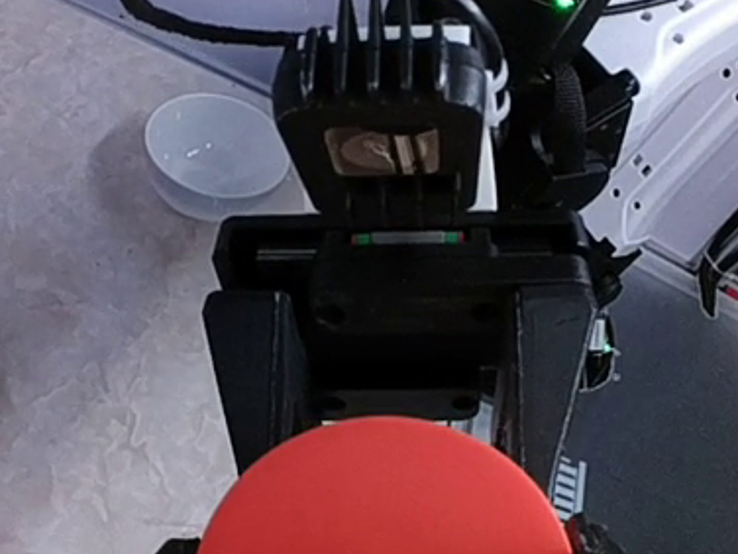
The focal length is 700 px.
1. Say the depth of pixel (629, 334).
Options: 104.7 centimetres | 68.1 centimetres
68.1 centimetres
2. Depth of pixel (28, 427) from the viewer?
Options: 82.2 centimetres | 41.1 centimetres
41.1 centimetres
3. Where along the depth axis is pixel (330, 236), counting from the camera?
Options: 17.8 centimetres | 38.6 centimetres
17.8 centimetres
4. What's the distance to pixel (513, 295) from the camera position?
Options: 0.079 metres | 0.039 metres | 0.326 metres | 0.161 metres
0.161 metres
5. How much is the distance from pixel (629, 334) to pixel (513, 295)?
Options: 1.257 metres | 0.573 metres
0.573 metres
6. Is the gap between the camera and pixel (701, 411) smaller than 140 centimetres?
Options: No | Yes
Yes
